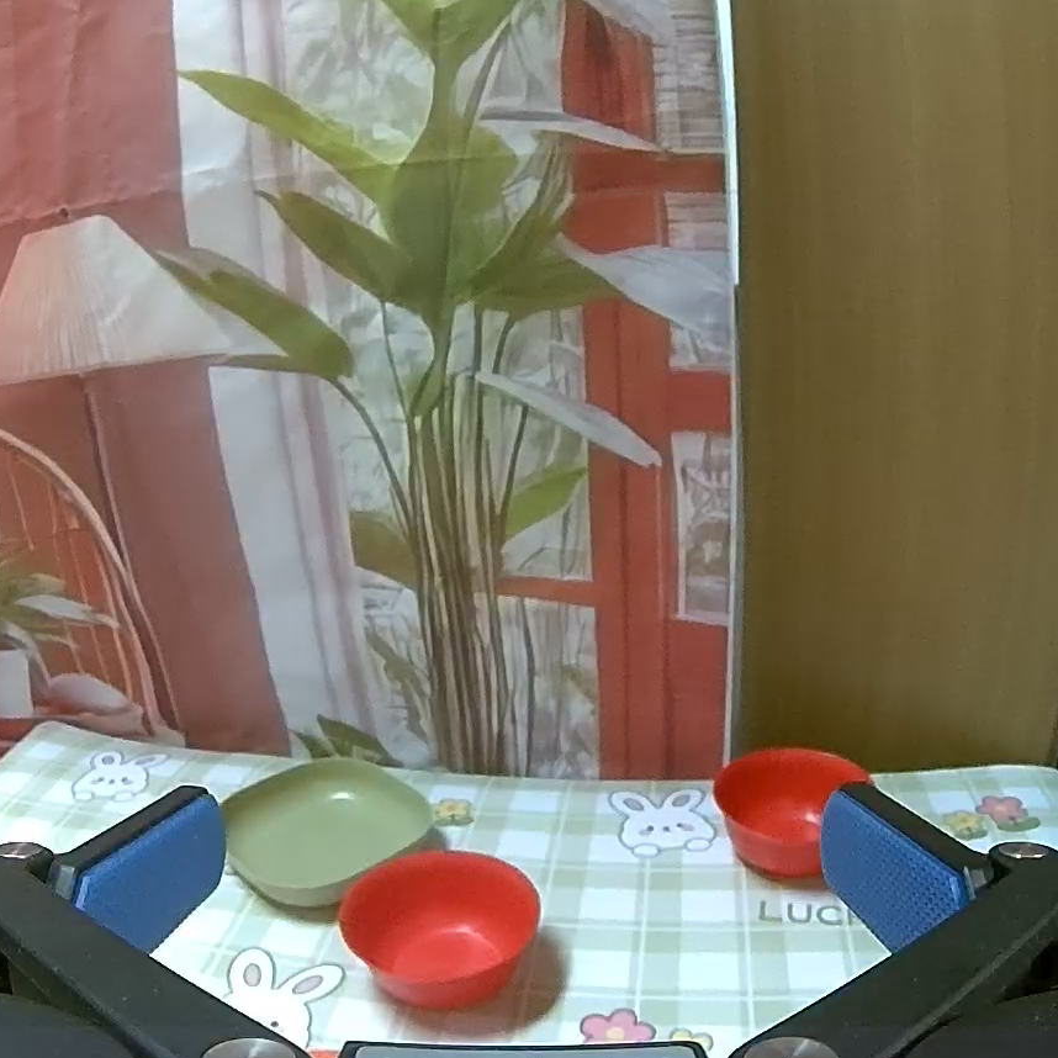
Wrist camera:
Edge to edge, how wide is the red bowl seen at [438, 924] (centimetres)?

11.7 centimetres

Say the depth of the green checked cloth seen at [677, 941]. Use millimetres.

545 millimetres

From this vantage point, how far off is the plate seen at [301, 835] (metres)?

0.645 metres

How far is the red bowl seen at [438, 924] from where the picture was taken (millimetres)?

560 millimetres

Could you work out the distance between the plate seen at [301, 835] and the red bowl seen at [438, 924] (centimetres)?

14.1 centimetres

